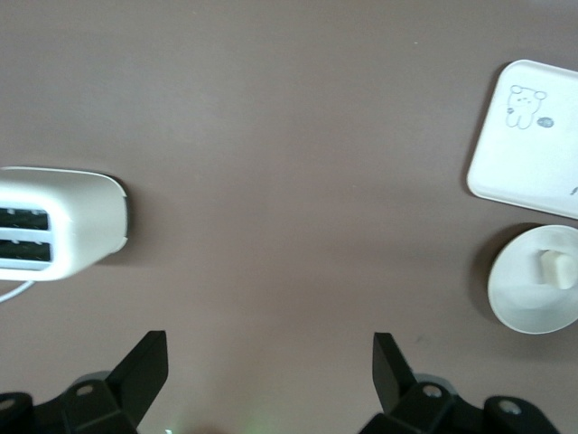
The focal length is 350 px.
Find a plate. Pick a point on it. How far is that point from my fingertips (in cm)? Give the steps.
Where the fingertips would meet: at (269, 353), depth ≈ 16.4 cm
Plate: at (518, 295), depth ≈ 62.8 cm
Ahead = object depth - fingertip depth = 62.8 - 16.4 = 46.4 cm
Right of the fingertips ≈ 42.1 cm
Down from the fingertips ≈ 7.2 cm
Total distance = √(ahead² + right² + down²) = √(46.4² + 42.1² + 7.2²) = 63.1 cm
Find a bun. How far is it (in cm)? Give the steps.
Pixel: (555, 268)
Edge pixels: (558, 252), (558, 287)
Apparent size = 287 - 252 = 35 px
Actual size ≈ 5.9 cm
Distance from the camera = focal length × actual size / apparent size = 350 × 5.9 / 35 = 59.0 cm
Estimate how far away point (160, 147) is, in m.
0.571
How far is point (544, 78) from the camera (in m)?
0.551
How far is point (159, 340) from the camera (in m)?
0.145
